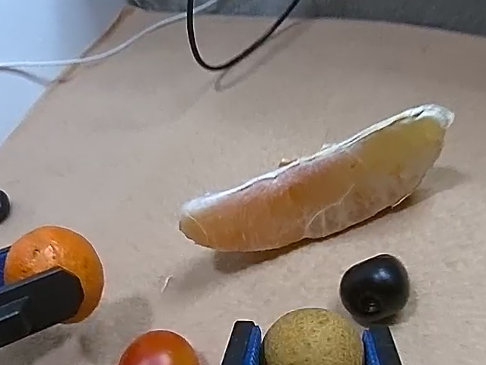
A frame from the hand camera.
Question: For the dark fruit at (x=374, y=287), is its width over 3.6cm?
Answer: No.

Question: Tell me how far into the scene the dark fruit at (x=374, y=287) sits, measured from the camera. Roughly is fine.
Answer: 15cm.

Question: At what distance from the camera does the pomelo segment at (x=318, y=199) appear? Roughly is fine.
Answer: 18cm.

